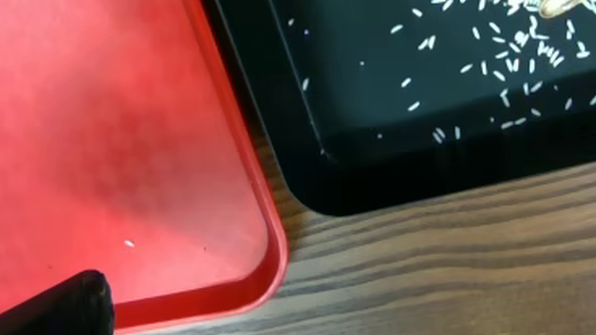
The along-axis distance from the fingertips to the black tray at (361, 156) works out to 0.171 metres.
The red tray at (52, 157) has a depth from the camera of 0.303 metres.
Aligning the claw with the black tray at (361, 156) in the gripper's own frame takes 0.002 metres left and 0.069 metres down.
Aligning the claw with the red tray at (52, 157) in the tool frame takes 0.181 metres left and 0.083 metres down.
